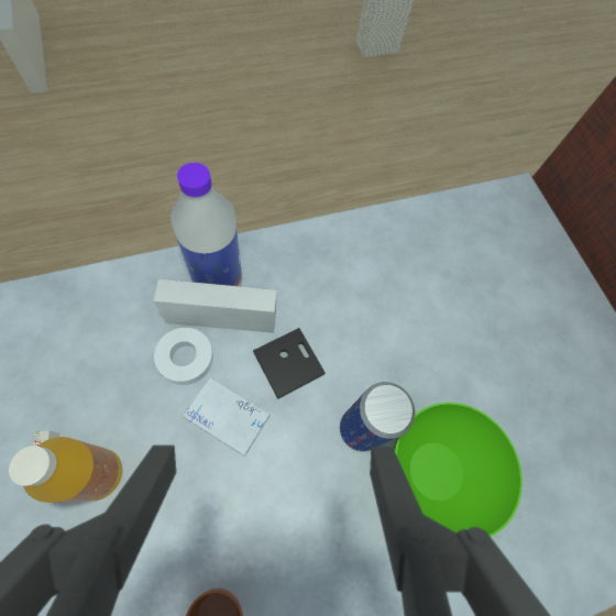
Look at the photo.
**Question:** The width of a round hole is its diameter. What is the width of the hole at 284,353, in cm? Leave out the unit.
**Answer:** 1.1

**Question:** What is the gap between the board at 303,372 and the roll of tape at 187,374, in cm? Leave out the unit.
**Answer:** 5.0

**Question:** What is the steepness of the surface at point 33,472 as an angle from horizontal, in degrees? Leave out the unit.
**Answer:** 0

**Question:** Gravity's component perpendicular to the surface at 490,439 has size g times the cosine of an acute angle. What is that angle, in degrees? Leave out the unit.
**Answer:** 70

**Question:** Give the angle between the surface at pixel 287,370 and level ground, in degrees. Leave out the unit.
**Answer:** 0

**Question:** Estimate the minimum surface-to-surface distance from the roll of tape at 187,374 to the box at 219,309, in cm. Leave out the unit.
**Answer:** 1.0

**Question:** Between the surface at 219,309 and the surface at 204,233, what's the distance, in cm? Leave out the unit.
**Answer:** 10.2

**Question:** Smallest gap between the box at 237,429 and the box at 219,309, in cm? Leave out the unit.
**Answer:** 6.9

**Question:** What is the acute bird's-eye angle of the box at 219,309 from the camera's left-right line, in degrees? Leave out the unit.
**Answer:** 4

